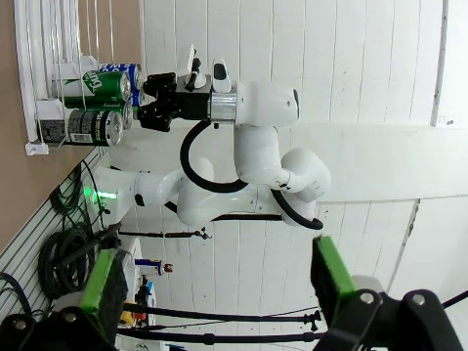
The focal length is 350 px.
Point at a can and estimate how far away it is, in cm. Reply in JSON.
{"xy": [97, 85], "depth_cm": 55.6}
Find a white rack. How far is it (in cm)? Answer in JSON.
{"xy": [51, 58], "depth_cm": 55.5}
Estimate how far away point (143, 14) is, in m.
2.03
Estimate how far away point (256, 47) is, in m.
2.10
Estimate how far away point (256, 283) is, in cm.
273.9
